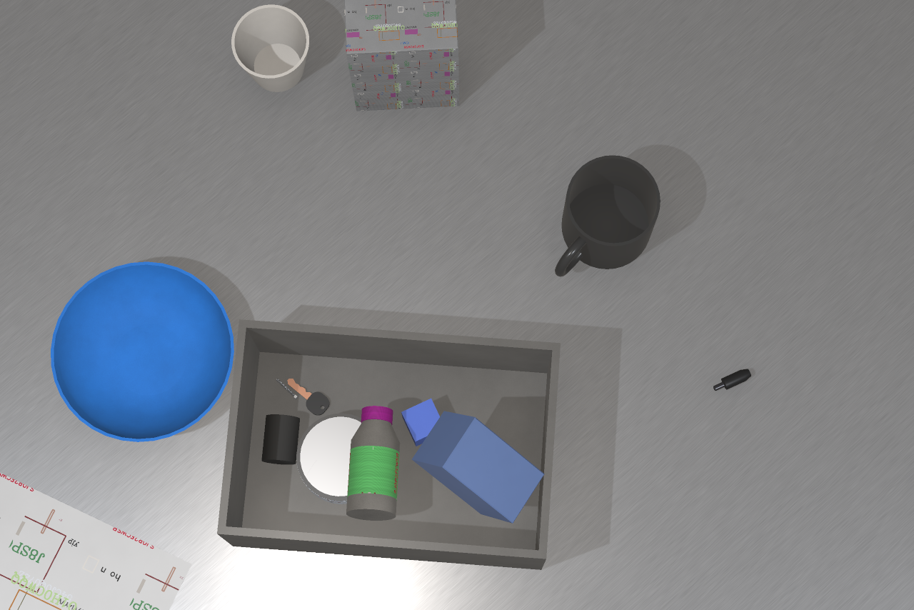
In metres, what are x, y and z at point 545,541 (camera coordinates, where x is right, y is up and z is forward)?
(0.081, -0.214, 1.730)

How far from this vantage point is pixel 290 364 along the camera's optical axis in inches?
74.24

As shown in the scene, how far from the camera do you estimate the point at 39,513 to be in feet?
6.096

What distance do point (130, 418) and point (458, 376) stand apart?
324 millimetres

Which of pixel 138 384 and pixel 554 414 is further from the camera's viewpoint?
pixel 138 384

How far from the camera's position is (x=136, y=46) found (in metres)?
1.962

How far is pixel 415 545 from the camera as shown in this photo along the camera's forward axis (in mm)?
1730

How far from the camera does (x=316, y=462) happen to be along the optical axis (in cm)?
182.9

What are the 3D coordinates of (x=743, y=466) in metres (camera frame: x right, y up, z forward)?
(0.280, -0.157, 1.864)

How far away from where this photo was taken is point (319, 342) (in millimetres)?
1818

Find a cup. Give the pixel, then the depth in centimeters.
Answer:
[271, 46], 195.7 centimeters

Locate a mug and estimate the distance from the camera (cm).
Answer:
(608,213), 191.6 cm

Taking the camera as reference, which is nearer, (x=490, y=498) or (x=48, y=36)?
(x=490, y=498)

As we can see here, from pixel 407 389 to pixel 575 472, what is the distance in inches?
7.26

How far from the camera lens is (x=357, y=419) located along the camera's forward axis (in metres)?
1.839

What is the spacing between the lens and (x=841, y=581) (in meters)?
1.839

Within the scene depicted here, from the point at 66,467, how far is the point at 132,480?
0.067 metres

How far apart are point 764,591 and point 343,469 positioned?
16.63 inches

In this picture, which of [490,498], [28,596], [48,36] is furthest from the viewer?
[48,36]
